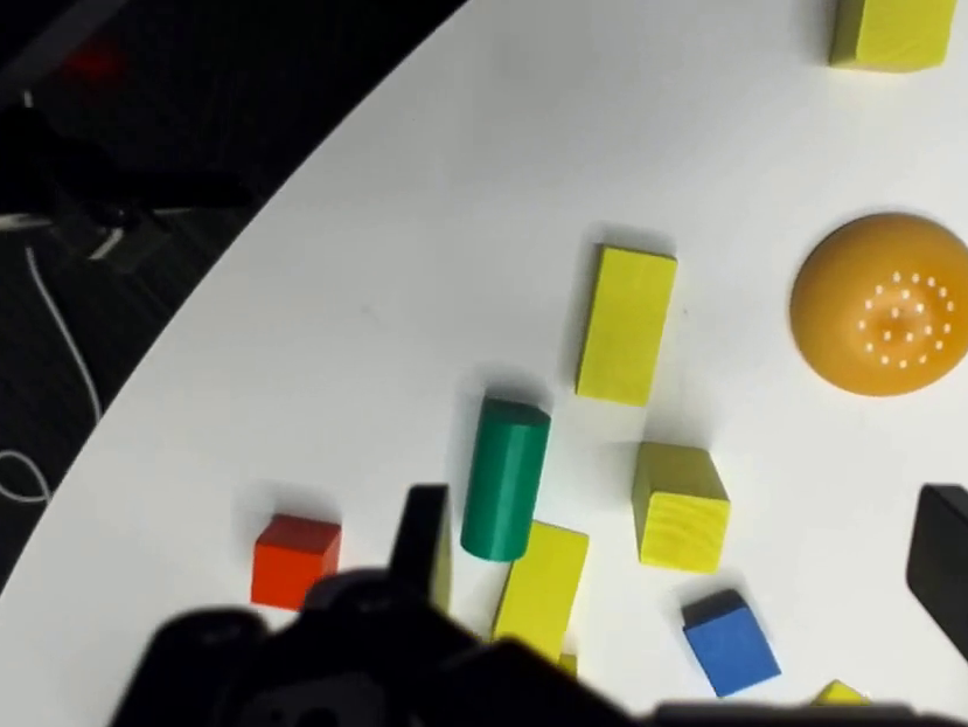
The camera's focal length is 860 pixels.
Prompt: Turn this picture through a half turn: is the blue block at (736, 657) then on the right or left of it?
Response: left

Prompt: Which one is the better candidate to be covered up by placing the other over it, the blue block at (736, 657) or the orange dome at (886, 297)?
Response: the blue block

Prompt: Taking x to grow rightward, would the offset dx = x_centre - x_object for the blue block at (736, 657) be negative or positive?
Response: negative

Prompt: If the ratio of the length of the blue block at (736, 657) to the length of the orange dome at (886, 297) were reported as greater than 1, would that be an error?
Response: yes

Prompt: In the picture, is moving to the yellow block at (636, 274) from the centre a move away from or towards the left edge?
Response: away from

